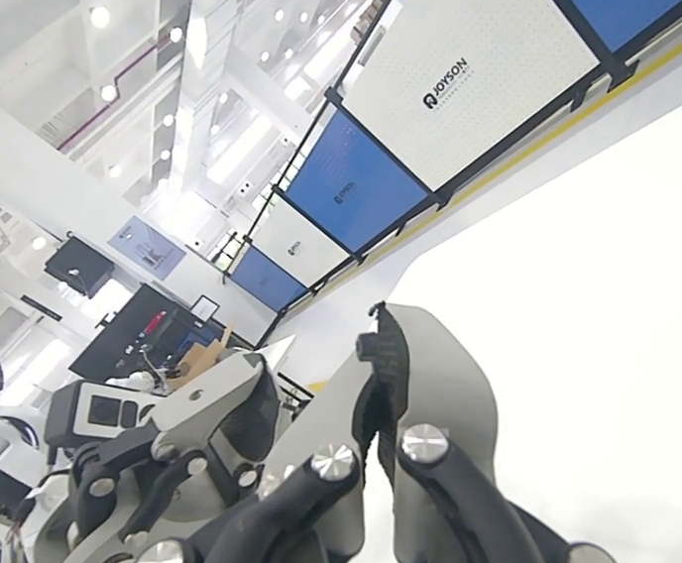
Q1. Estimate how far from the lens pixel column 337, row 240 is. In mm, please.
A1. About 4210 mm

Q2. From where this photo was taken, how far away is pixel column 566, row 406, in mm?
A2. About 248 mm

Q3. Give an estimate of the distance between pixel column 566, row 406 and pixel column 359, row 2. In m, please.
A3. About 8.128 m

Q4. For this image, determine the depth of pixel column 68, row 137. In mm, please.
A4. About 6589 mm

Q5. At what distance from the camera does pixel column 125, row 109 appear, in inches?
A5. About 263.3 in

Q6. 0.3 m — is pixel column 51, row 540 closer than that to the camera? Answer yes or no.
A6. Yes

